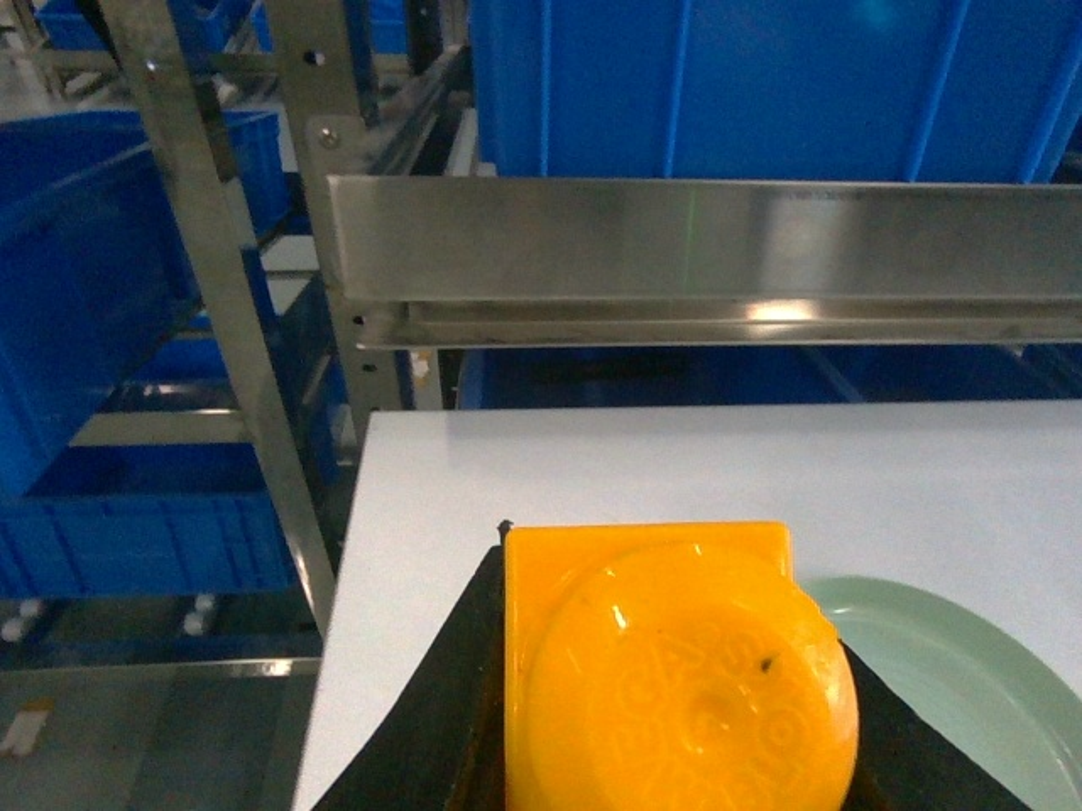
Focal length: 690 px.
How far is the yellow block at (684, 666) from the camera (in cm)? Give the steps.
Real size: about 3.2 cm
Edges: (506, 666), (849, 666)
Size in the image = 849 - 506 = 343 px
Distance = focal length * real size / size in the image = 690 * 3.2 / 343 = 6.4 cm
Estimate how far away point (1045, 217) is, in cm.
36.3
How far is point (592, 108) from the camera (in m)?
0.327
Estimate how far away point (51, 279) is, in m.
0.476
